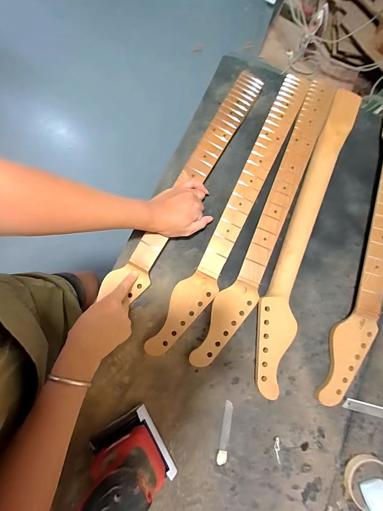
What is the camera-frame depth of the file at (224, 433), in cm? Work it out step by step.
Edges: (230, 402), (220, 465)
True size across the line of sight ≈ 11.8 cm
Apparent size = √((230 - 220)² + (465 - 402)²) = 64 px
Focal length ≈ 240 px
Depth = focal length · true size / apparent size = 240 · 11.8 / 64 = 44.2 cm
